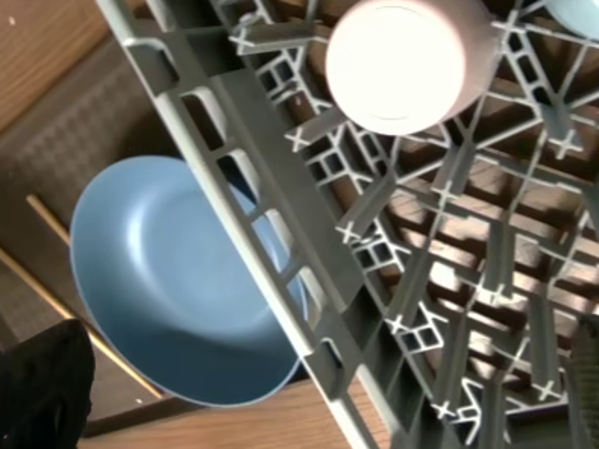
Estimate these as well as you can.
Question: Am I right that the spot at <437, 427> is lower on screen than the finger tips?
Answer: yes

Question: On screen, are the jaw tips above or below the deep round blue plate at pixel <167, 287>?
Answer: below

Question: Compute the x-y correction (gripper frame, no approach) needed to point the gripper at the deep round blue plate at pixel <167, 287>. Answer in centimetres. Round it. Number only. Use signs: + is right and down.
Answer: (-13, 19)

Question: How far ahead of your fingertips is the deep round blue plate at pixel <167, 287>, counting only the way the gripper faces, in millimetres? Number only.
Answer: 272

